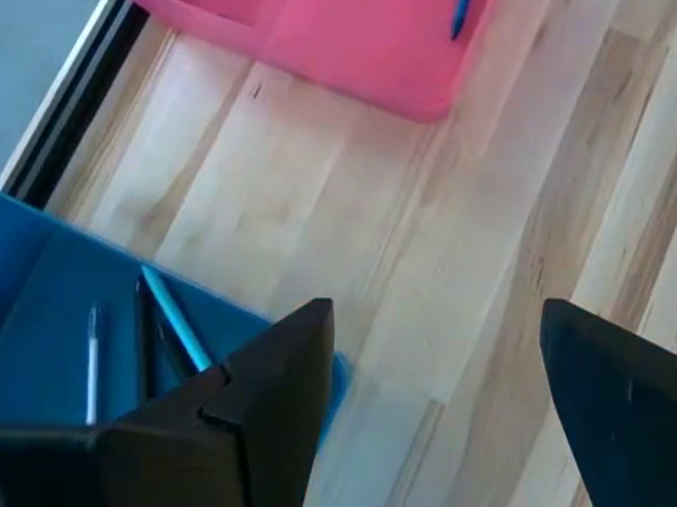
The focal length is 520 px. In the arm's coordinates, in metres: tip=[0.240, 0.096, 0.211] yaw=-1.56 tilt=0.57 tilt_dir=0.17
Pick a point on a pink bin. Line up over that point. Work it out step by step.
Pink bin: pixel (335, 8)
Going straight down, the gripper lands at: (453, 338)
Gap right in the picture: about -0.081 m
Gap up in the picture: about 0.240 m
Picture right, in the arm's axes = (cos(yaw), sin(yaw)) = (cos(-1.56), sin(-1.56)) = (0.011, -1.000)
Picture up, in the arm's axes = (-sin(yaw), cos(yaw)) = (1.000, 0.011)
Move = gap right * picture right + gap up * picture up = -0.081 * (0.011, -1.000) + 0.240 * (1.000, 0.011) = (0.239, 0.084) m
Target = tip + move = (0.240, 0.096) + (0.239, 0.084) = (0.479, 0.180) m
Distance to move = sqrt(0.239^2 + 0.084^2) = 0.253 m
Already lined up (within 0.02 m)? 0.253 >= 0.02, so no
